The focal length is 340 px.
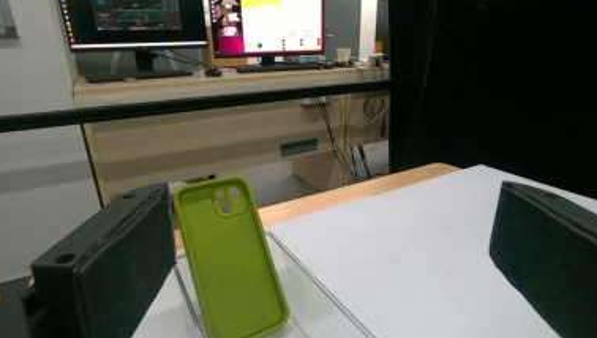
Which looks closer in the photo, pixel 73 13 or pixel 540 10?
pixel 540 10

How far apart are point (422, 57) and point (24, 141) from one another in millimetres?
1549

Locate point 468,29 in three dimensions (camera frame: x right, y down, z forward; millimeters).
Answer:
(673, -555, 1366)

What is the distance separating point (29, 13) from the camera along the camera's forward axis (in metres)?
1.07

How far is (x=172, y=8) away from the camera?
1609 mm

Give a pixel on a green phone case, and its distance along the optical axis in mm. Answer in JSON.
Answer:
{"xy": [229, 262], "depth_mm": 321}

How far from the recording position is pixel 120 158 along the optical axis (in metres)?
1.34

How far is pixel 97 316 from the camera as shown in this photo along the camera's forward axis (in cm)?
5.9

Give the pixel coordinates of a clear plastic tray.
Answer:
[330, 318]

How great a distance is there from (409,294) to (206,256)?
0.711 ft

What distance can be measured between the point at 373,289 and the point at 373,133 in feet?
5.24

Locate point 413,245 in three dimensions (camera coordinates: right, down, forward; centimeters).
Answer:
(15.1, 10.1, 45.0)

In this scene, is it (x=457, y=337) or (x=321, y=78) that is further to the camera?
(x=321, y=78)

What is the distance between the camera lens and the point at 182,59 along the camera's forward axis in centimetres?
198.4

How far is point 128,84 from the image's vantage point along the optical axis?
1307mm

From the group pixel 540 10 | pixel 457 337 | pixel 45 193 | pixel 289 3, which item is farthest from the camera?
pixel 289 3

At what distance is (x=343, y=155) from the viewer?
184.8cm

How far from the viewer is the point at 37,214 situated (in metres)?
1.22

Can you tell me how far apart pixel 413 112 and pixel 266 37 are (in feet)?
2.81
